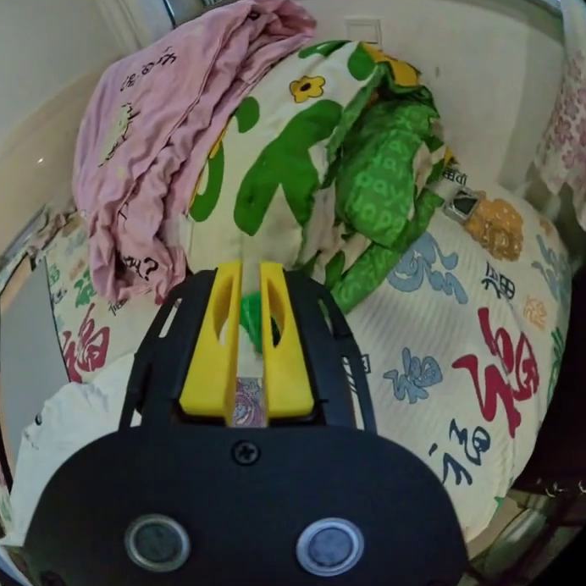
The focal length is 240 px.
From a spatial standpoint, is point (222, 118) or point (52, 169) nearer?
point (222, 118)

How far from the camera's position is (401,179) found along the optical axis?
43.2 centimetres

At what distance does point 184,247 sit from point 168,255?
8.5cm

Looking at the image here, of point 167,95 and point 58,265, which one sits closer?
point 167,95

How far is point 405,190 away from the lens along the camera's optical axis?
43.4 centimetres

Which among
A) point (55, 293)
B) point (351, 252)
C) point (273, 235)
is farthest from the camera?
point (55, 293)

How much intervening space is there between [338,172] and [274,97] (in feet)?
0.598

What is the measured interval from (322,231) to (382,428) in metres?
0.385

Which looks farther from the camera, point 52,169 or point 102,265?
point 52,169

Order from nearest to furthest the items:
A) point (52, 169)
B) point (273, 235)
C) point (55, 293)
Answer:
1. point (273, 235)
2. point (55, 293)
3. point (52, 169)

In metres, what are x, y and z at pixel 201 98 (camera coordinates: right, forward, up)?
(-0.173, 0.366, 0.397)

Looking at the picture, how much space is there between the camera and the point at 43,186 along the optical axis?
1255 mm

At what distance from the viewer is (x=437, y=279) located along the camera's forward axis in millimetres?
522

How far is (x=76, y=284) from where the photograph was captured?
2.458 ft

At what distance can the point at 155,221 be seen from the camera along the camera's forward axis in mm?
459

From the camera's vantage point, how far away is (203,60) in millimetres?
325

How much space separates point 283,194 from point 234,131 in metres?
0.173

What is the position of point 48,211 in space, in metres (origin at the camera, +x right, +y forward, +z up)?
(-1.784, 1.098, 0.584)

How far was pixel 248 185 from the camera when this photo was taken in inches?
13.60

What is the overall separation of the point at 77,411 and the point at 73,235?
1043 mm

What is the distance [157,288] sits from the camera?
0.581m

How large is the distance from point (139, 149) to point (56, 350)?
796 mm

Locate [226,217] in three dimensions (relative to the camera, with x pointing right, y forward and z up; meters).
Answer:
(-0.112, 0.386, 0.130)
